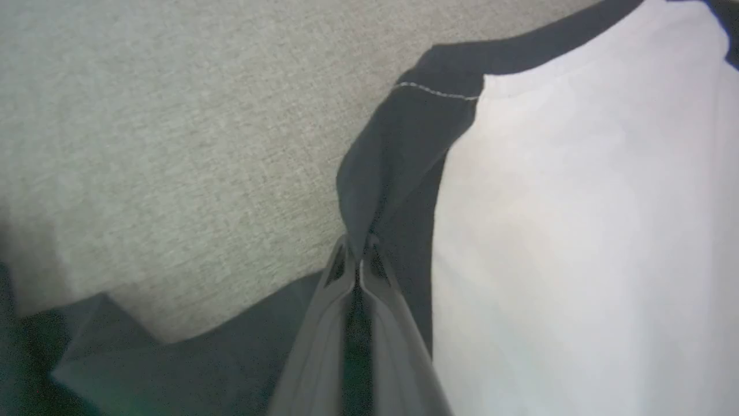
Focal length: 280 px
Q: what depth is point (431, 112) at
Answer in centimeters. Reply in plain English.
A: It's roughly 11.6 cm from the lens.
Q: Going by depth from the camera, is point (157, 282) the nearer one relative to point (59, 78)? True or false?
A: True.
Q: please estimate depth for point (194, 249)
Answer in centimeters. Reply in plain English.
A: 10.3 cm.
